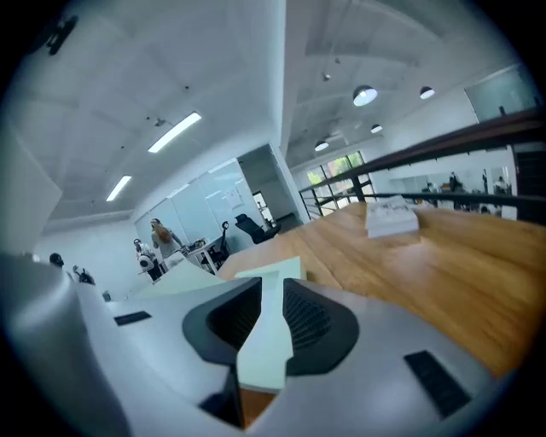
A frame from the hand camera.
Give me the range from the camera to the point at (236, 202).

309.9 centimetres

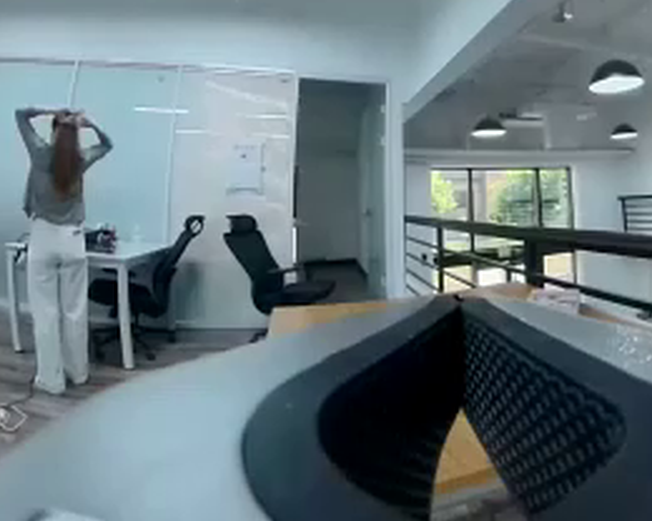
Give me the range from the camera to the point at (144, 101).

342.8 centimetres

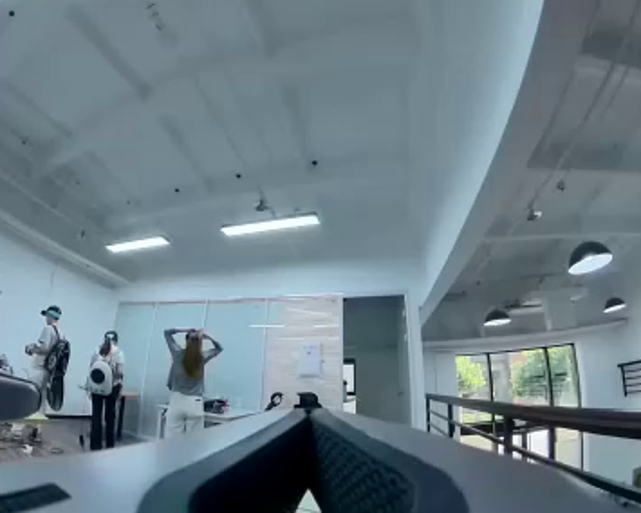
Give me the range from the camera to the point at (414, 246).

387.3 centimetres

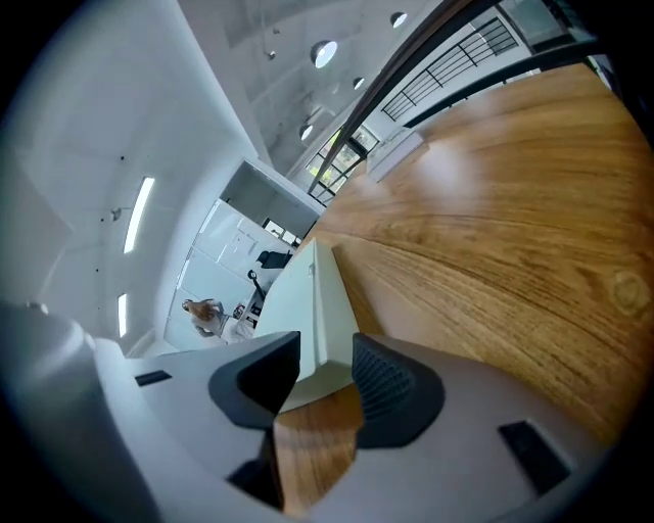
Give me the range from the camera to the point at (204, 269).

275.5 centimetres

